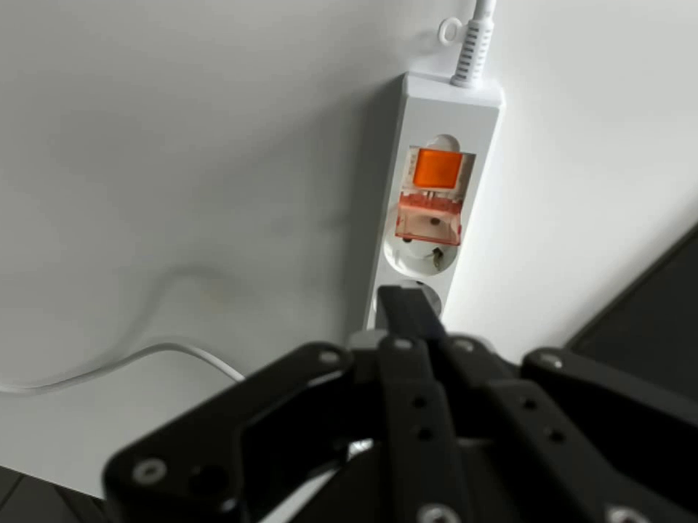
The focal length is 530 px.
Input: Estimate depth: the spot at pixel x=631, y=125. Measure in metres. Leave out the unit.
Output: 0.294
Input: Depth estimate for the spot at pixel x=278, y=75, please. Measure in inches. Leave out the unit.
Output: 11.7
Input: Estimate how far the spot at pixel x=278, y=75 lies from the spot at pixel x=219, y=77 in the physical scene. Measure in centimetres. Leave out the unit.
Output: 3.5
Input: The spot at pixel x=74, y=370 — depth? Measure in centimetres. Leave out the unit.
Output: 46.7
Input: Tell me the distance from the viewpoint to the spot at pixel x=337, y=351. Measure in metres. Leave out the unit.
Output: 0.123
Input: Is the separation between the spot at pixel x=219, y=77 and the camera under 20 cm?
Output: no
